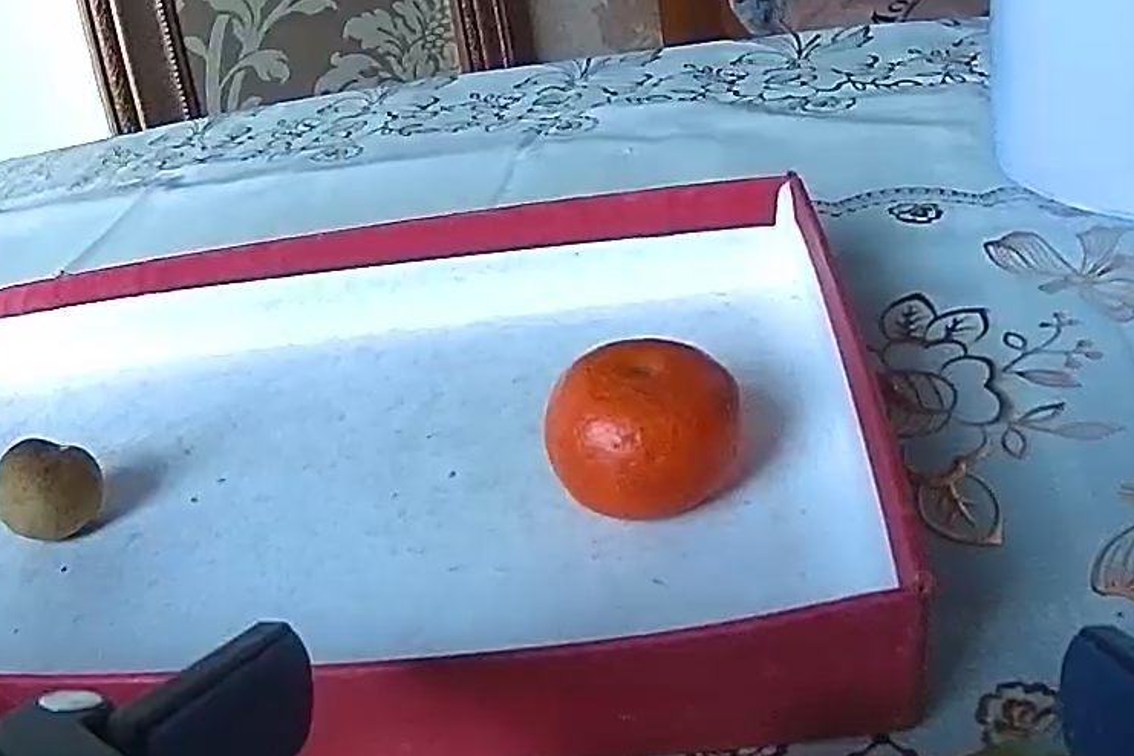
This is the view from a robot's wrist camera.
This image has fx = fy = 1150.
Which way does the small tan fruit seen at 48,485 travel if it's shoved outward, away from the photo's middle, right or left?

Left.

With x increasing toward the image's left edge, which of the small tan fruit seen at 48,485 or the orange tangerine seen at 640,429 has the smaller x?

The orange tangerine.

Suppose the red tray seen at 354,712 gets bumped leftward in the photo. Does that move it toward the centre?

No.

